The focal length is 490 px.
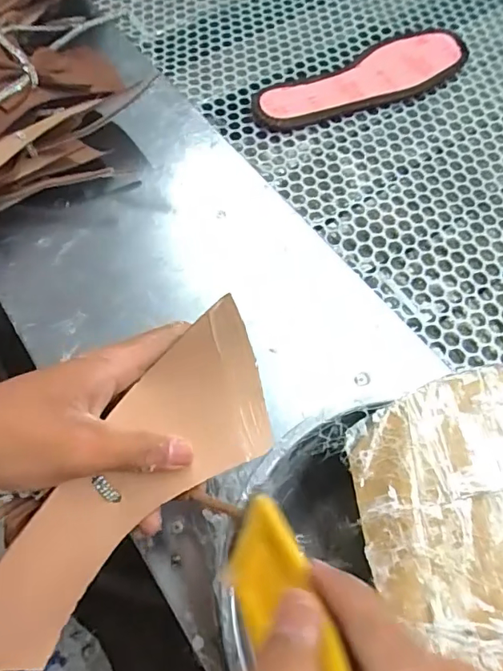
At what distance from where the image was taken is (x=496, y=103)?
1.711ft

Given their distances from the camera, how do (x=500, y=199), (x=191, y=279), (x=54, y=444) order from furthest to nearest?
(x=500, y=199), (x=191, y=279), (x=54, y=444)

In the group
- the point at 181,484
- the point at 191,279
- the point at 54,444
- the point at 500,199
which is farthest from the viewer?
the point at 500,199

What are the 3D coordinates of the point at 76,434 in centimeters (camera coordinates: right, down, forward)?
(-7.9, 4.4, 22.1)

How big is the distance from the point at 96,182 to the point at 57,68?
0.137 meters

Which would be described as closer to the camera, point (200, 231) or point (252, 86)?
point (200, 231)

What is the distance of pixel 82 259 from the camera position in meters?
0.407

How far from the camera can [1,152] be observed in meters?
0.419

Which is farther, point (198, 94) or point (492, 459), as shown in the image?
point (198, 94)

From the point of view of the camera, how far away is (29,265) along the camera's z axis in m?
0.404

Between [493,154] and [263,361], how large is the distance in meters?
0.332

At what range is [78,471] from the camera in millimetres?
226

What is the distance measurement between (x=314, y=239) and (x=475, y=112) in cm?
25.6

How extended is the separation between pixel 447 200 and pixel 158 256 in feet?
0.894

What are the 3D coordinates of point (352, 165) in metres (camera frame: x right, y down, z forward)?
(0.098, -0.166, 0.479)

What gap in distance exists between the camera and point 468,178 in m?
0.474

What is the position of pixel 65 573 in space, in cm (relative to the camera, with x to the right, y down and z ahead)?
(-8.9, 11.4, 23.5)

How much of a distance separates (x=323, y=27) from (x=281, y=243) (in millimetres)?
356

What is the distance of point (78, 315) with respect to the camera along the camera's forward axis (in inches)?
15.14

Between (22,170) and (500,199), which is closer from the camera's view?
(22,170)

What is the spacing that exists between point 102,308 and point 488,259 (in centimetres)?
33.2

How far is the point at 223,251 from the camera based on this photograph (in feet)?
1.344

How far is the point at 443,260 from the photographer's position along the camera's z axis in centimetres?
42.8
